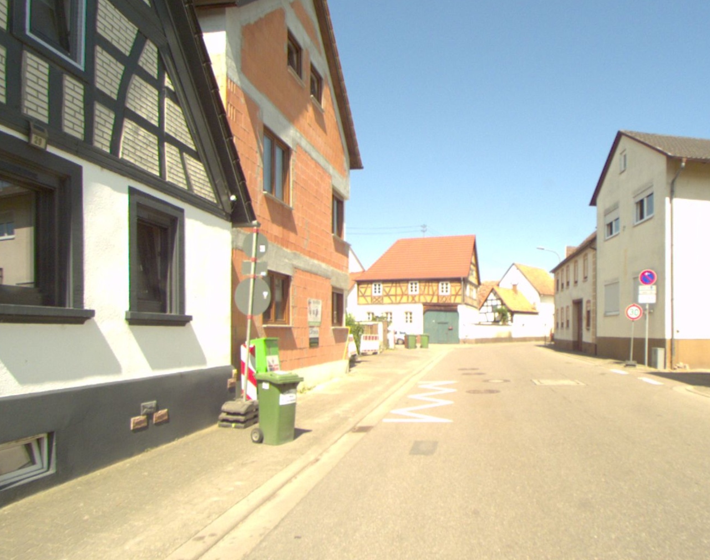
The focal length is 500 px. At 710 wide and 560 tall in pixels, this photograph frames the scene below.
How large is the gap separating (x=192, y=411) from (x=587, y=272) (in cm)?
2624

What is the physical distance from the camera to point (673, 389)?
12.5 metres

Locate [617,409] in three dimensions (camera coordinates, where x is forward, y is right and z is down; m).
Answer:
(9.33, 5.27, 2.58)

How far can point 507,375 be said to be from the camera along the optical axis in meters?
16.3

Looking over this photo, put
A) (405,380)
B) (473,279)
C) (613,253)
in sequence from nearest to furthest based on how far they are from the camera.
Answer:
(405,380) < (613,253) < (473,279)

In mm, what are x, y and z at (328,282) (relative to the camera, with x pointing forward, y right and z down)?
(14738, -658, 117)

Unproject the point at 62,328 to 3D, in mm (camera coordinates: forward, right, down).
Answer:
(5131, -2712, 486)

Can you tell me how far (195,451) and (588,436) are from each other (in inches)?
220

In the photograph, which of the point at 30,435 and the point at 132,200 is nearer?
the point at 30,435

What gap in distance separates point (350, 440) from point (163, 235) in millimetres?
3841

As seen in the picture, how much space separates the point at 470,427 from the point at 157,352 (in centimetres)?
485

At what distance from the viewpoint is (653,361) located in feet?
59.5

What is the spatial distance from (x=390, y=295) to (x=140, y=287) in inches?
1752

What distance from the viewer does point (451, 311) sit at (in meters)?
48.4

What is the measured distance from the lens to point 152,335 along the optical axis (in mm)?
6486

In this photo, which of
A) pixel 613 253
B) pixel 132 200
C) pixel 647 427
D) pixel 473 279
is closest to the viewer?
pixel 132 200

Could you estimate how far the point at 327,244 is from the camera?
1472 centimetres

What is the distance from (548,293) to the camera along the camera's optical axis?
57.5 metres

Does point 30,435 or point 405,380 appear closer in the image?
point 30,435

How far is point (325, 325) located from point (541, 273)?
5418 centimetres

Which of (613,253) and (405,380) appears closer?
(405,380)

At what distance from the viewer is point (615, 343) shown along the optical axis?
22.2m

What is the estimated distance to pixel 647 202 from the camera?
19631 mm
